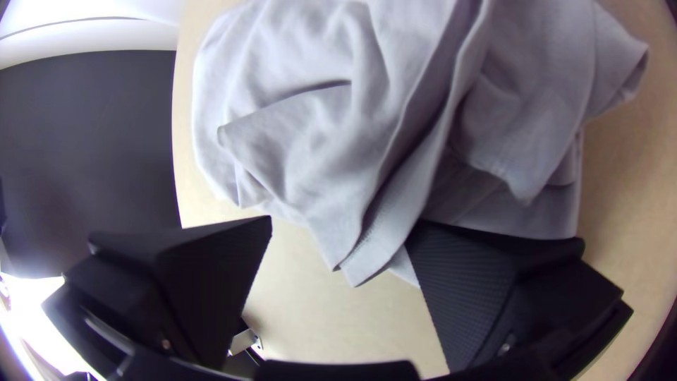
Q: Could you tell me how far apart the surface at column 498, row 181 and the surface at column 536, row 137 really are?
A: 29 millimetres
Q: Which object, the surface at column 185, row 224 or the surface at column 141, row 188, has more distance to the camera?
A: the surface at column 141, row 188
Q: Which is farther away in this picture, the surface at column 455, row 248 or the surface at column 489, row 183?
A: the surface at column 489, row 183
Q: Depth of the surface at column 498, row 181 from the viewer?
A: 98 millimetres
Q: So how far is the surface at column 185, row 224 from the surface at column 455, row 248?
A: 534 millimetres
